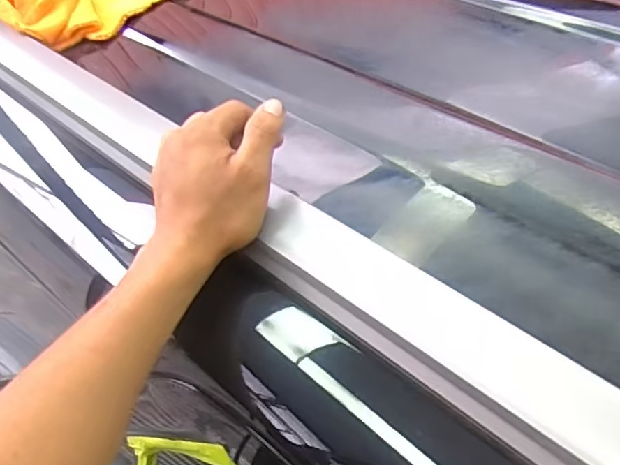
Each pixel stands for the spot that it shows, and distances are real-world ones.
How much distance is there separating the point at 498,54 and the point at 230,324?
0.344m

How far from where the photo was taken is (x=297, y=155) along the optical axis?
0.448m

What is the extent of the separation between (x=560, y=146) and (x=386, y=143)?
0.137 metres

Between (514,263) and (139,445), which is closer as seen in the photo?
(514,263)

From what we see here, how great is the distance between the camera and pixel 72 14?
0.622 metres

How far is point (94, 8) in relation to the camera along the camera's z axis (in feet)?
2.080

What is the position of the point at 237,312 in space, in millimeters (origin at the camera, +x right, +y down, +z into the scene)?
(-55, 60, 405)

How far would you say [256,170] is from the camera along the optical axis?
345mm

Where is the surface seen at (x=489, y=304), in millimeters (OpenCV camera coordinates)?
(111, 45, 332)

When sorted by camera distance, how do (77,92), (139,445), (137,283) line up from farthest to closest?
(77,92)
(139,445)
(137,283)

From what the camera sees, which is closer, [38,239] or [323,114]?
[323,114]

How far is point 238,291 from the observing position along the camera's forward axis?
40.4 cm

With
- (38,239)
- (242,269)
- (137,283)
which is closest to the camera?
(137,283)

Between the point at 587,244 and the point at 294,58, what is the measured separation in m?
0.321

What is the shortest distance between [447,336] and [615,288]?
0.117m

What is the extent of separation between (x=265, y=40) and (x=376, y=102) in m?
0.165

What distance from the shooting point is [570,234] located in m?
0.365

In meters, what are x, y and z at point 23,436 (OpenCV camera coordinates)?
(-0.138, 0.098, 0.263)

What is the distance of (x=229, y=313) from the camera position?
40.2 centimetres

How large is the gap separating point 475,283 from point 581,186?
0.129 m

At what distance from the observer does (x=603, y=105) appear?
0.441 metres

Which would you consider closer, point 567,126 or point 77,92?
point 567,126

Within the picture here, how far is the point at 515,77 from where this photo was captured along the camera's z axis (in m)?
0.474
